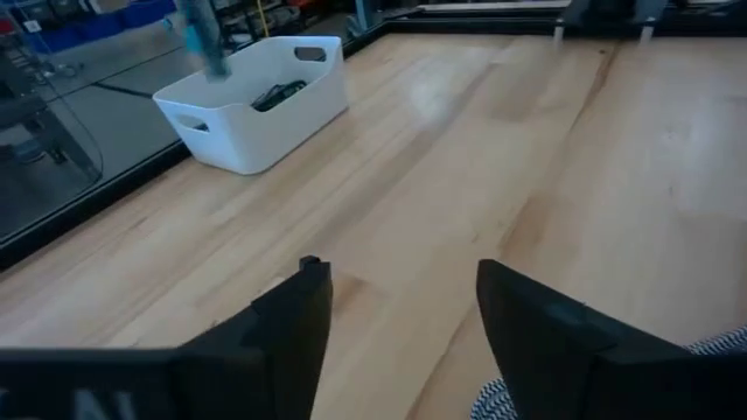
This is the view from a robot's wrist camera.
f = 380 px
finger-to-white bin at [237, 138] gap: 0.321 m
